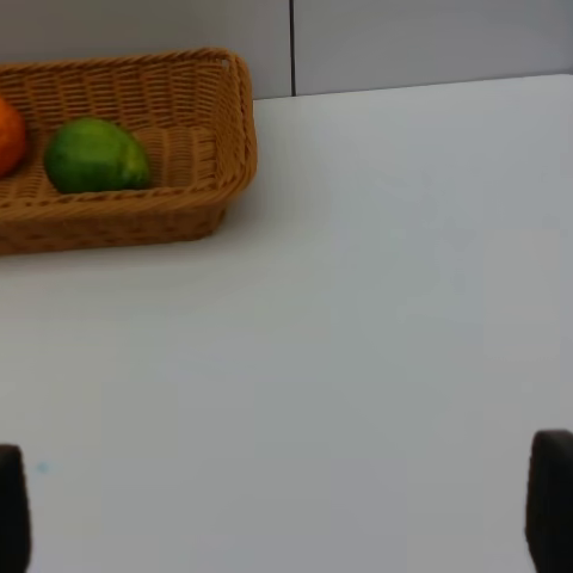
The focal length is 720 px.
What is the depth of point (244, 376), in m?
0.466
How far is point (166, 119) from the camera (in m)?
0.660
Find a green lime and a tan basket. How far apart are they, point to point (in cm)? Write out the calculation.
Green lime: pixel (91, 154), depth ≈ 53.8 cm
Tan basket: pixel (184, 102), depth ≈ 65.1 cm
Difference across the image ≈ 8.9 cm
Depth difference = 65.1 - 53.8 = 11.3 cm
Total distance = sqrt(difference across the image^2 + depth difference^2) = sqrt(8.9^2 + 11.3^2) = 14.4 cm
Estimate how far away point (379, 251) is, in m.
0.539
